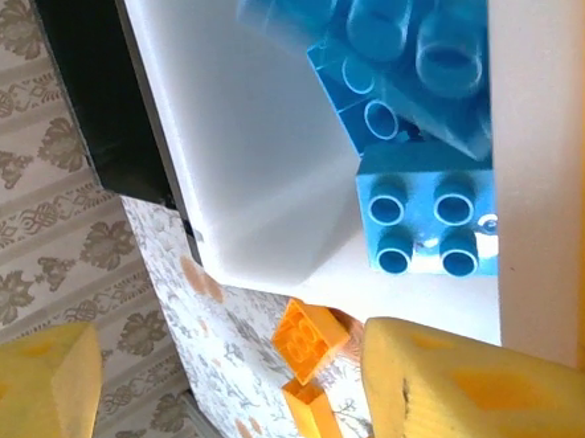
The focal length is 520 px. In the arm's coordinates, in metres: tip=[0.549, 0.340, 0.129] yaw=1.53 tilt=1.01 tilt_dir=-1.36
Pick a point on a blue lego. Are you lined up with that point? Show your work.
Blue lego: pixel (426, 197)
Going straight down, the gripper lands at: (468, 195)
Error right in the picture: about -0.008 m
Error up in the picture: about -0.005 m
Picture right, in the arm's axes = (cos(yaw), sin(yaw)) = (cos(1.53), sin(1.53)) = (0.041, 0.999)
Picture up, in the arm's axes = (-sin(yaw), cos(yaw)) = (-0.999, 0.041)
Move = error right * picture right + error up * picture up = -0.008 * (0.041, 0.999) + (-0.005) * (-0.999, 0.041) = (0.005, -0.008) m
Target = tip + move = (0.549, 0.340) + (0.005, -0.008) = (0.554, 0.332) m
Length of the move = sqrt(0.005^2 + (-0.008)^2) = 0.009 m
Lined up (within 0.02 m)? 0.009 < 0.02, so yes
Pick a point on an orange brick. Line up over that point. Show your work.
Orange brick: pixel (309, 338)
Going straight down, the gripper lands at: (468, 195)
Error right in the picture: about -0.062 m
Error up in the picture: about -0.163 m
Picture right, in the arm's axes = (cos(yaw), sin(yaw)) = (cos(1.53), sin(1.53)) = (0.041, 0.999)
Picture up, in the arm's axes = (-sin(yaw), cos(yaw)) = (-0.999, 0.041)
Move = error right * picture right + error up * picture up = -0.062 * (0.041, 0.999) + (-0.163) * (-0.999, 0.041) = (0.160, -0.069) m
Target = tip + move = (0.549, 0.340) + (0.160, -0.069) = (0.709, 0.271) m
Length of the move = sqrt(0.160^2 + (-0.069)^2) = 0.174 m
Already lined up (within 0.02 m)? 0.174 >= 0.02, so no
